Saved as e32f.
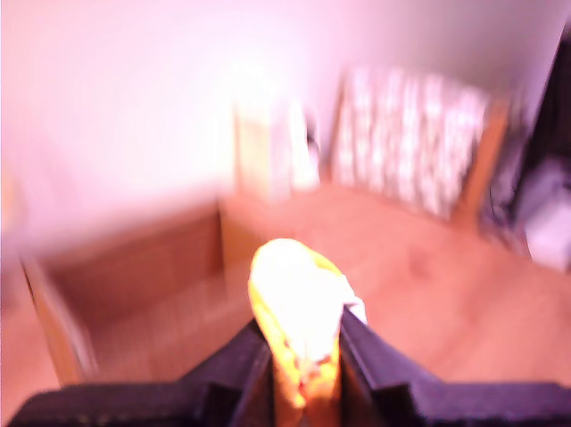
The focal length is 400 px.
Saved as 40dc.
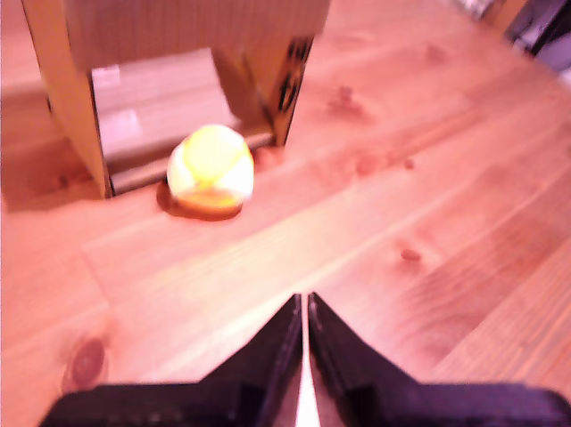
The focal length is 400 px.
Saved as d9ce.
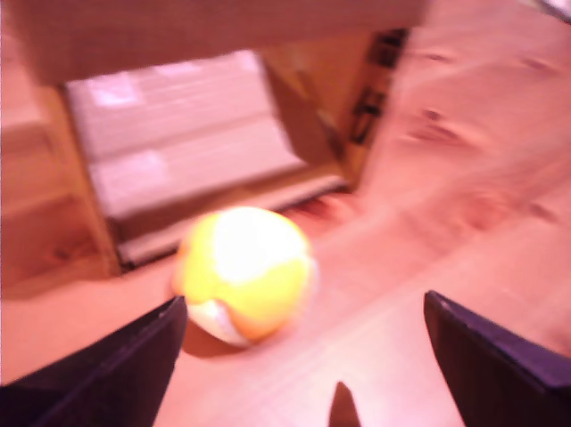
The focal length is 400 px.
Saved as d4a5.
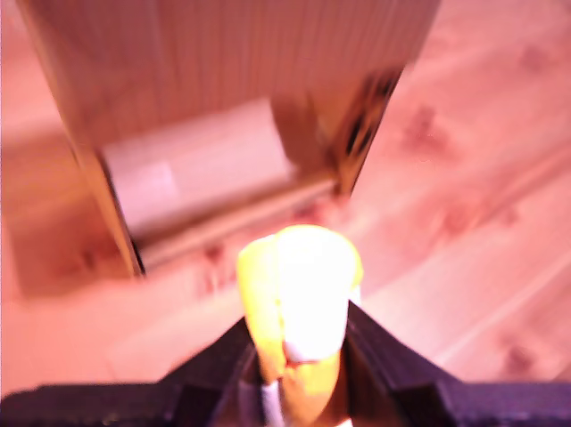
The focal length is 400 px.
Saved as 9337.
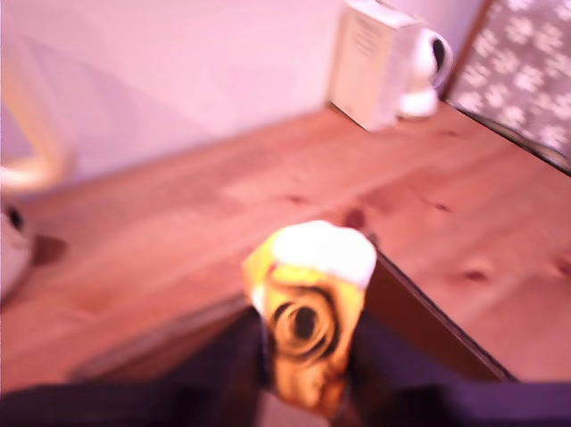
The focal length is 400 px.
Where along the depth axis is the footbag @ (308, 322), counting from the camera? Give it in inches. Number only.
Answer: 3.7
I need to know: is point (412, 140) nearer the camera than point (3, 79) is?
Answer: no
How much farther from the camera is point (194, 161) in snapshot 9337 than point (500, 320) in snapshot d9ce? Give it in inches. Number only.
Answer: 12.0
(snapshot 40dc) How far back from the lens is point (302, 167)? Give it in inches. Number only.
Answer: 13.4
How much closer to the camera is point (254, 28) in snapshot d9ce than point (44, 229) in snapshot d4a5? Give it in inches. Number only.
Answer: 7.5
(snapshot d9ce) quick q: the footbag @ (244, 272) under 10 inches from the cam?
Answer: yes
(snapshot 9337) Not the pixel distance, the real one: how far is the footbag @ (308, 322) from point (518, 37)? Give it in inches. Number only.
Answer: 24.5
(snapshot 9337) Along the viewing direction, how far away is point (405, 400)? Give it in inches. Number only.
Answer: 2.7
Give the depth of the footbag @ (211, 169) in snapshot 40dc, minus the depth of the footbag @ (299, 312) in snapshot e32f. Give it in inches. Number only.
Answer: 6.6
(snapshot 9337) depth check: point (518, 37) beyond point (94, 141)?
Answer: yes
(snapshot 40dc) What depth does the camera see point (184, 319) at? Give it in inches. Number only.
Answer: 9.5
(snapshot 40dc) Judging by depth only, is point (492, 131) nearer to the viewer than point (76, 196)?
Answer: no
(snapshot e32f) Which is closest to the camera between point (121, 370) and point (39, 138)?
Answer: point (121, 370)
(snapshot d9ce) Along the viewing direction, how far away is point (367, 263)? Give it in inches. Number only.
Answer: 8.6
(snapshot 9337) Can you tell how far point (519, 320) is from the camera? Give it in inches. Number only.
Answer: 14.9
